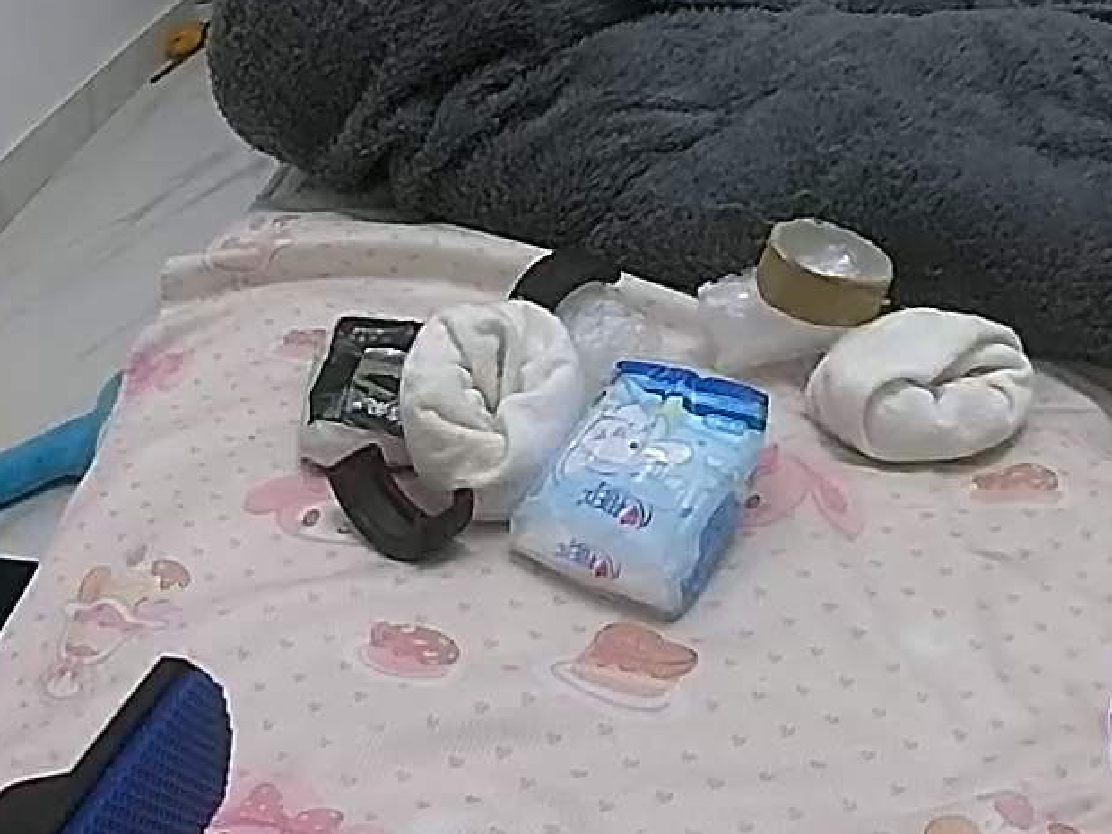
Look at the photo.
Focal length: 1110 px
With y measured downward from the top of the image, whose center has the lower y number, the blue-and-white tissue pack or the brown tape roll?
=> the brown tape roll
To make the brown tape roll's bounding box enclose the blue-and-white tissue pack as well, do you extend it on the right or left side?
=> left
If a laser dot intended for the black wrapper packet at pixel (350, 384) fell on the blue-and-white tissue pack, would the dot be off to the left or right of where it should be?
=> right
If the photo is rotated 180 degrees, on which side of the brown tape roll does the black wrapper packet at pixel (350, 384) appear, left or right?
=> right
